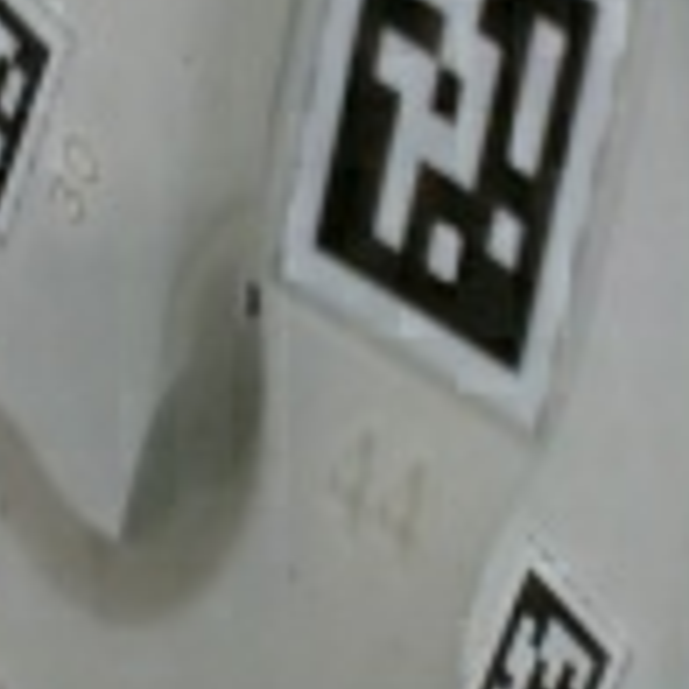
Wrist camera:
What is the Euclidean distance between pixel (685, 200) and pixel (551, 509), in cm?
4.2cm
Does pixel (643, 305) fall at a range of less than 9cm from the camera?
no
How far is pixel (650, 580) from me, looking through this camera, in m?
0.221m
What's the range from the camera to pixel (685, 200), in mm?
210mm
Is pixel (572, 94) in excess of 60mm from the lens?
yes
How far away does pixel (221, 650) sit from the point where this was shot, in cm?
10.1cm
